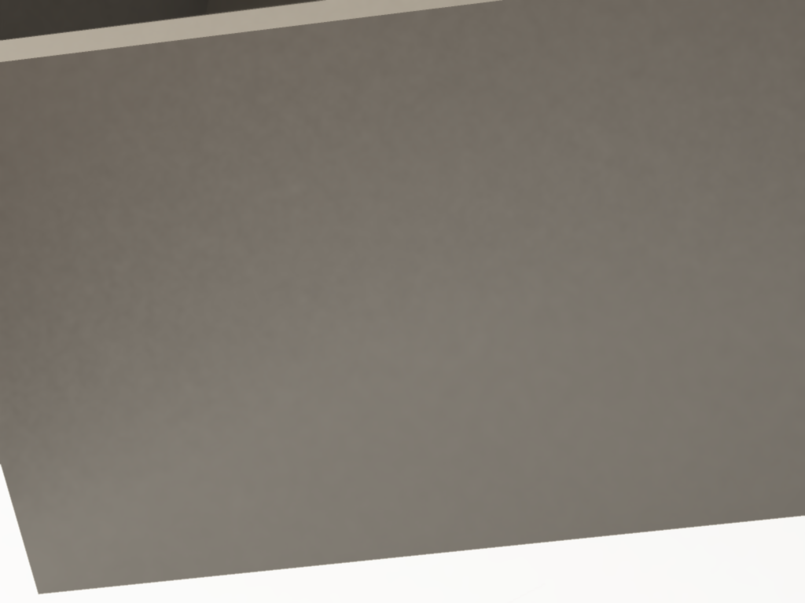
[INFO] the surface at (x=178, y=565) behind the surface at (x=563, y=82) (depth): 0.058 meters
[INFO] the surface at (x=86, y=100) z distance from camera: 0.383 meters
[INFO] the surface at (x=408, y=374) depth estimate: 0.413 meters
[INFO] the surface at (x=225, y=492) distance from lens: 0.429 meters
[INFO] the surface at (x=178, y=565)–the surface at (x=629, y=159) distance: 0.129 meters
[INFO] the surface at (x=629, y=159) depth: 0.388 meters
